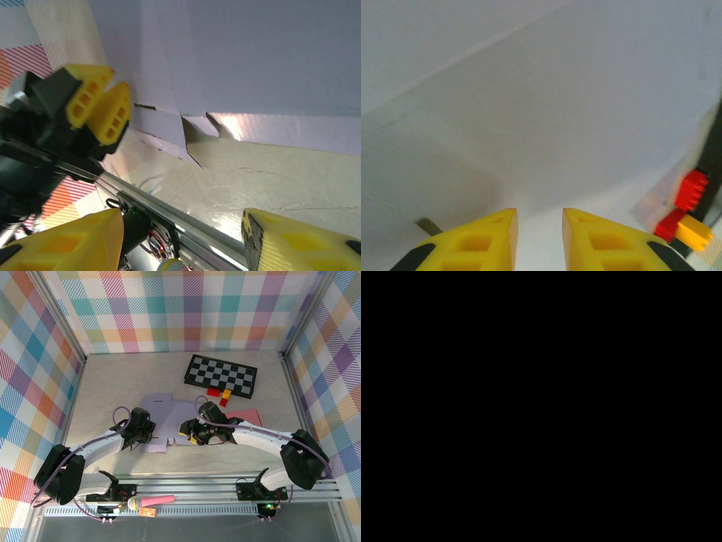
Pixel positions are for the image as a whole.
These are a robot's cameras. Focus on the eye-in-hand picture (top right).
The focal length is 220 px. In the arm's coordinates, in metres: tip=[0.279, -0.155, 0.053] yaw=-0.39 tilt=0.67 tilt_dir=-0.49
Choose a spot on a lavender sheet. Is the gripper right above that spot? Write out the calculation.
Lavender sheet: at (655, 201)
Going straight down, the gripper lands at: (498, 177)
Gap right in the picture ~ 0.221 m
Gap up in the picture ~ -0.151 m
Picture right, in the arm's axes = (cos(yaw), sin(yaw)) = (cos(-0.39), sin(-0.39)) = (0.925, -0.380)
Picture up, in the arm's axes = (-sin(yaw), cos(yaw)) = (0.380, 0.925)
Move = gap right * picture right + gap up * picture up = 0.221 * (0.925, -0.380) + (-0.151) * (0.380, 0.925) = (0.147, -0.224) m
Goal = tip + move = (0.279, -0.155) + (0.147, -0.224) = (0.426, -0.379) m
Length of the move = sqrt(0.147**2 + (-0.224)**2) = 0.268 m
Lined up (within 0.02 m)? 0.268 >= 0.02, so no
